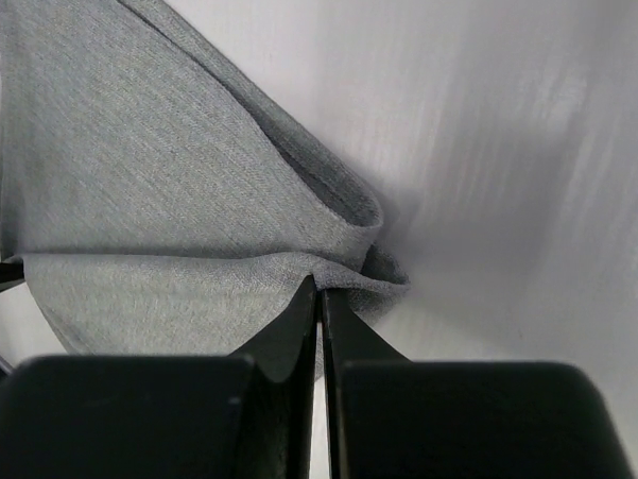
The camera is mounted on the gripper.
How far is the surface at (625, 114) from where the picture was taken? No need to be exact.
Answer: 0.10m
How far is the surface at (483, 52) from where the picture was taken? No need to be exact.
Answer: 0.11m
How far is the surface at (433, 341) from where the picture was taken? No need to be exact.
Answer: 0.15m
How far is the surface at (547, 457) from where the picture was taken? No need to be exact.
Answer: 0.03m
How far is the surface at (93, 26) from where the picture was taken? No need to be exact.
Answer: 0.19m
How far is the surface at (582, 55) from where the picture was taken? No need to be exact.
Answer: 0.10m
